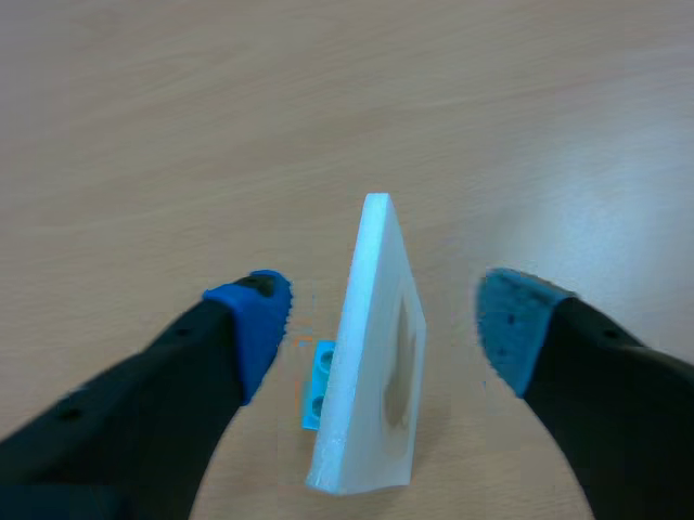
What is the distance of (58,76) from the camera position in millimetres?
295

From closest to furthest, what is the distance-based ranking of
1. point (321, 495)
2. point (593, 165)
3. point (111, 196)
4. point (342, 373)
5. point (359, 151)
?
point (342, 373) → point (321, 495) → point (593, 165) → point (359, 151) → point (111, 196)

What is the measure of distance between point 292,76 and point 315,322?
152 mm

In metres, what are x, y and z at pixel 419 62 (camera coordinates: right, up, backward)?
(0.038, 0.114, -0.234)

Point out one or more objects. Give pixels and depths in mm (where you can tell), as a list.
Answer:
- white card (373, 347): 95 mm
- small light blue block (318, 395)

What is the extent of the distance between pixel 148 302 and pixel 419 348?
0.132m

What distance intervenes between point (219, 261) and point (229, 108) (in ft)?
0.325

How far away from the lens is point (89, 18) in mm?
317

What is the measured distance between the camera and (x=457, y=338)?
6.67 inches

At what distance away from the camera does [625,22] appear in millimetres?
218

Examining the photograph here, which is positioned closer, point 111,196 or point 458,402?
point 458,402

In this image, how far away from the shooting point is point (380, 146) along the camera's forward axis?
215mm

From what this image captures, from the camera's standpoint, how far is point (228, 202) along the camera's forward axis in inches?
8.64

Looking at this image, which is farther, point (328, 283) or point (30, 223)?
point (30, 223)

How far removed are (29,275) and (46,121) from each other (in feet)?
0.382

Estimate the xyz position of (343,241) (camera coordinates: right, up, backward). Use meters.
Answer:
(-0.003, 0.013, -0.197)

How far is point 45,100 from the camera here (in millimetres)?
287

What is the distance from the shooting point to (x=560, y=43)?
0.220 metres
